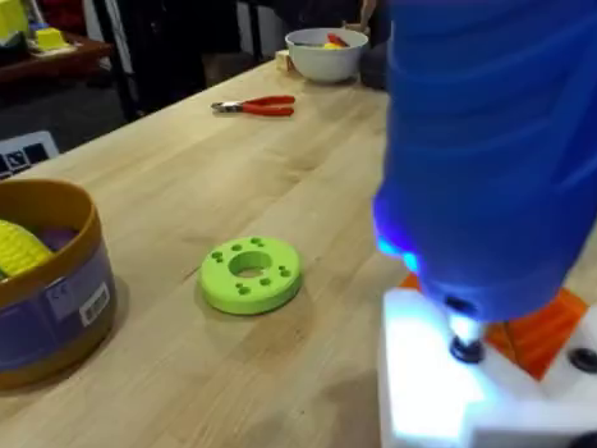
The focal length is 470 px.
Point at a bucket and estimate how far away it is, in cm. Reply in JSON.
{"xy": [27, 288], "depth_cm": 28.6}
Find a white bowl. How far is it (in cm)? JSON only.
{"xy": [327, 54], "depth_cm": 80.9}
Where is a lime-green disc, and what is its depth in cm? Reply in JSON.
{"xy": [251, 272], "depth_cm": 42.8}
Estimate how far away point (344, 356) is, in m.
0.358
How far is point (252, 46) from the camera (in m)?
2.520
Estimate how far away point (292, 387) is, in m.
0.334
